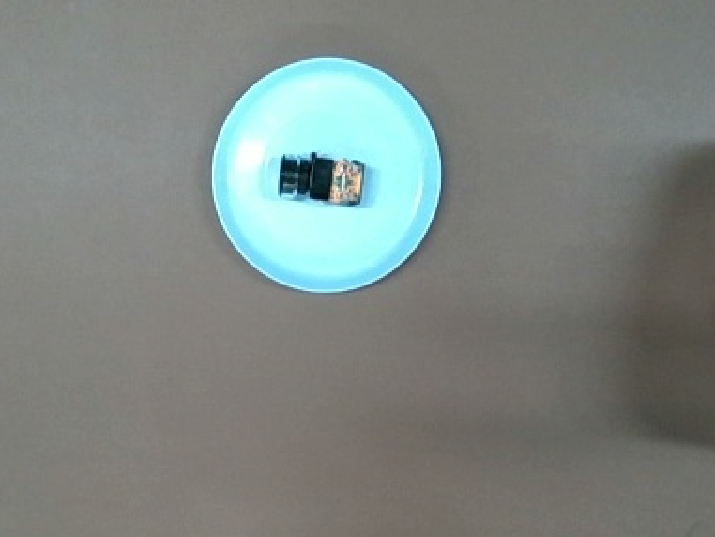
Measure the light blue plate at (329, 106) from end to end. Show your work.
Physical size ≈ 18.6 cm
Endpoints: (326, 59), (326, 291)
Apparent size = 291 - 59 = 232 px
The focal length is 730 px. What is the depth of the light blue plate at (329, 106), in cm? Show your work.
Depth = focal length × physical size / apparent size = 730 × 18.6 / 232 = 58.5 cm
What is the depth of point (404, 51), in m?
0.59
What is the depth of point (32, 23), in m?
0.59
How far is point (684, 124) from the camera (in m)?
0.59
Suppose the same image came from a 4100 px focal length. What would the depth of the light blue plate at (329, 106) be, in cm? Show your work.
Depth = focal length × physical size / apparent size = 4100 × 18.6 / 232 = 328.7 cm
